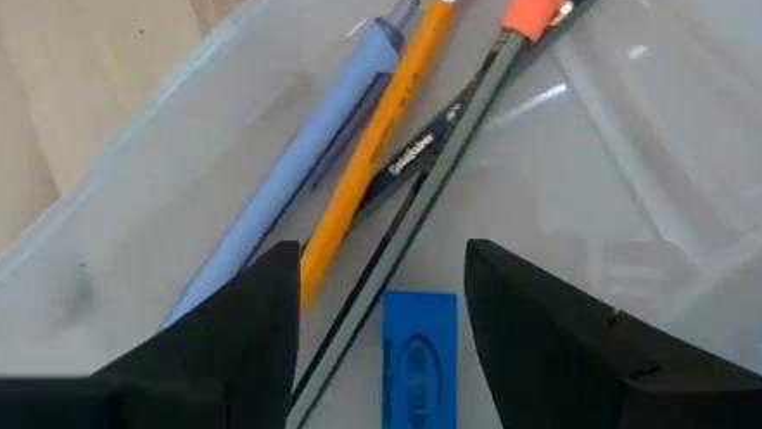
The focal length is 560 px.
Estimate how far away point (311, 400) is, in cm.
15.7
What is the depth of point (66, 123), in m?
0.186
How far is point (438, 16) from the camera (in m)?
0.147
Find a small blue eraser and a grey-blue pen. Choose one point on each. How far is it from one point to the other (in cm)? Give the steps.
Small blue eraser: pixel (417, 374), depth ≈ 14.4 cm
Grey-blue pen: pixel (289, 189), depth ≈ 15.7 cm
Difference in the image plane ≈ 5.8 cm
Depth difference = 15.7 - 14.4 = 1.3 cm
Total distance = √(difference in the image plane² + depth difference²) = √(5.8² + 1.3²) = 5.9 cm
